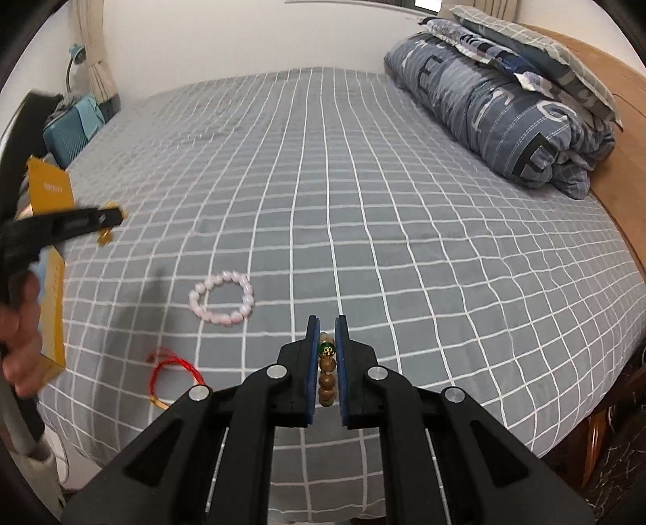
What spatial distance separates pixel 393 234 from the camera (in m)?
0.32

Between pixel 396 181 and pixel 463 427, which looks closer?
pixel 463 427

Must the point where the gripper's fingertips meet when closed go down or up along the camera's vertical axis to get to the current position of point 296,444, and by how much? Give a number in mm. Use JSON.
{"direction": "down", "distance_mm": 113}

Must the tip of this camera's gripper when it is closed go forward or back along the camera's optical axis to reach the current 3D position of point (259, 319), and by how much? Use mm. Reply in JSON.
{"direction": "forward", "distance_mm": 111}

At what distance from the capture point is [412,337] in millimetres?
234

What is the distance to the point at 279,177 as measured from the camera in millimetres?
403

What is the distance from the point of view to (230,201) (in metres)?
0.36

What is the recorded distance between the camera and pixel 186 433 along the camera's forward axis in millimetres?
43

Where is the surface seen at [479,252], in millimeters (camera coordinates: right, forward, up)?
(209, 304, 17)

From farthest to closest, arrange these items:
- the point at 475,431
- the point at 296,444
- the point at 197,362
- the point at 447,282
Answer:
the point at 447,282, the point at 197,362, the point at 296,444, the point at 475,431

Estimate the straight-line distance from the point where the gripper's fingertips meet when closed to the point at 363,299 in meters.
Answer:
0.14

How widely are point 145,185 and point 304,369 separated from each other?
547mm

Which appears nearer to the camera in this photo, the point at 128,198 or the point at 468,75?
the point at 128,198

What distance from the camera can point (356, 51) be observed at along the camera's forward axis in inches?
31.94

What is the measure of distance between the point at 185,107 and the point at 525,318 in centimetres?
116.5

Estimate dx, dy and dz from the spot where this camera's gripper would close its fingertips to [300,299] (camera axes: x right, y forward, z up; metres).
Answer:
(-0.032, 0.128, -0.001)

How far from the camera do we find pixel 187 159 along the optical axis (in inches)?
18.48

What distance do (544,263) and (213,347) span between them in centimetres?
47.4

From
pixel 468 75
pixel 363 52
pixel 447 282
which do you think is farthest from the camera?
pixel 363 52

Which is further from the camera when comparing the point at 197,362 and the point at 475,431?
the point at 197,362

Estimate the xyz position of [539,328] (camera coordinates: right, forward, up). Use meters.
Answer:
(0.269, 0.228, -0.083)

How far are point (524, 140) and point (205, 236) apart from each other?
0.61 metres

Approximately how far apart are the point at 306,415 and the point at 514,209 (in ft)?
1.62

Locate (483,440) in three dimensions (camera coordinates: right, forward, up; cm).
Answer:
(4.0, 4.3, -4.6)

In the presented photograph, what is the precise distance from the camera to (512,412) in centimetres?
17.0

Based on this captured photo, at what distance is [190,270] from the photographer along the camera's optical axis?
271mm

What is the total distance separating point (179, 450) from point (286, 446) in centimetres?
16.6
